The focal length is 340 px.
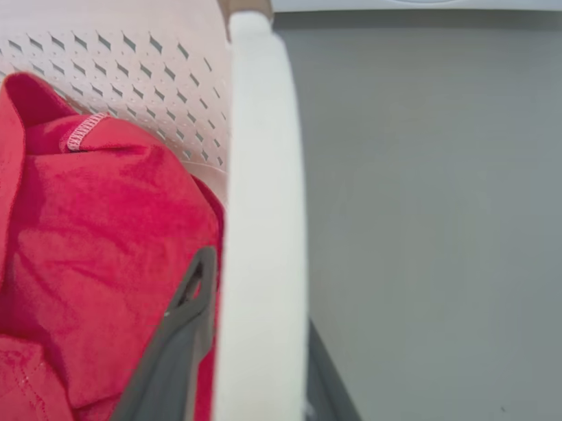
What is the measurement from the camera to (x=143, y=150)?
0.480 feet

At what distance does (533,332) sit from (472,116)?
117 mm

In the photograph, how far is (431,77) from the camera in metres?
0.217

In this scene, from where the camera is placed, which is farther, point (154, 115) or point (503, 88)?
point (503, 88)

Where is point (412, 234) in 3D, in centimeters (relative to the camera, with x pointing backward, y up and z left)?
(-19.4, -1.3, -7.0)

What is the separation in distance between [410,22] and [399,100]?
0.182 feet

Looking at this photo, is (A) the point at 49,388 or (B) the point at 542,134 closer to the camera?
(A) the point at 49,388

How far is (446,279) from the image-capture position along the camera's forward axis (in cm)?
18.7

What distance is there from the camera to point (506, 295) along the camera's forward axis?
18.2cm

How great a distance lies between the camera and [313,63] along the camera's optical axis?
22.9cm

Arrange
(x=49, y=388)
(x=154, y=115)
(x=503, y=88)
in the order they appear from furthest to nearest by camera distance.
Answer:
(x=503, y=88)
(x=154, y=115)
(x=49, y=388)

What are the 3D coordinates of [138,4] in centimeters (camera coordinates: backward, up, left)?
(-13.0, 8.3, 5.7)

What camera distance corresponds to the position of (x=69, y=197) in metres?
0.136

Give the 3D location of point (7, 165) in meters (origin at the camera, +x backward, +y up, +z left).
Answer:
(-0.133, 0.021, 0.121)

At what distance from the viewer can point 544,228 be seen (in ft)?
0.618

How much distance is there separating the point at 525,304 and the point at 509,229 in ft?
0.126

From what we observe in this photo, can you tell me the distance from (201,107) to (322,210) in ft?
0.298

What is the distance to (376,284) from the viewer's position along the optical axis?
0.189m

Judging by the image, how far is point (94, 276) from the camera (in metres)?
0.128

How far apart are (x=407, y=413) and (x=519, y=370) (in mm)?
57

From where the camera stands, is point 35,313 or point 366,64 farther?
point 366,64

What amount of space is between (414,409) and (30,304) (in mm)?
185

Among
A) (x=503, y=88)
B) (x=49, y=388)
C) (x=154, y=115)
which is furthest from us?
(x=503, y=88)
